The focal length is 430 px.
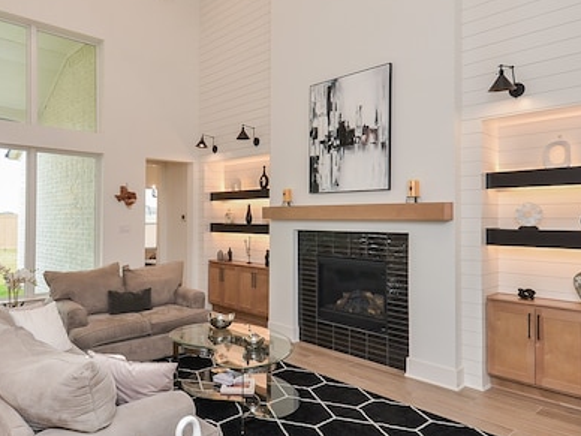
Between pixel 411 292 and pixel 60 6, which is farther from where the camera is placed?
pixel 60 6

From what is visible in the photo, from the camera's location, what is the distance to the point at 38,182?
220 inches

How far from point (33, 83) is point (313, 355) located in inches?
196

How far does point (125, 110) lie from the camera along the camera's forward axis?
6.41 metres

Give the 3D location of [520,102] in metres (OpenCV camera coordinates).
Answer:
(1.91, -0.96, 3.93)

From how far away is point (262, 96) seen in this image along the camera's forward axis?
6367 mm

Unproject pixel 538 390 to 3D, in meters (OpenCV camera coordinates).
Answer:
(2.06, 1.46, 3.80)

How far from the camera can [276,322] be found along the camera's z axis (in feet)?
18.3

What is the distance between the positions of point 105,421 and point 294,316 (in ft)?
12.5

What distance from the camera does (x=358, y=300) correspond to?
15.9 ft

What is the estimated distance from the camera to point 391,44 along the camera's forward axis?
4.61m

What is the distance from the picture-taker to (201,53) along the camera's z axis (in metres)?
7.42

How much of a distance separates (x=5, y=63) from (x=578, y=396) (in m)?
7.04

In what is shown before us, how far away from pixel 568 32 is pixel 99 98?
18.1 ft

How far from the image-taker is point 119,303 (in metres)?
4.47

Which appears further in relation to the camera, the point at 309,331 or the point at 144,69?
the point at 144,69

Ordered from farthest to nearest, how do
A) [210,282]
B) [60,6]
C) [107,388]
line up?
[210,282], [60,6], [107,388]

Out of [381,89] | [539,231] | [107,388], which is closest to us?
[107,388]

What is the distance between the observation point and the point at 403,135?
14.8ft

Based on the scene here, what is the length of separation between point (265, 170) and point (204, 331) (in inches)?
129

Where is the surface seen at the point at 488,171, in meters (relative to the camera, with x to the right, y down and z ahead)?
(1.78, -0.41, 4.18)

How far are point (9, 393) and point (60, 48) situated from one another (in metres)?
5.69

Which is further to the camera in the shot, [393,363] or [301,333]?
[301,333]
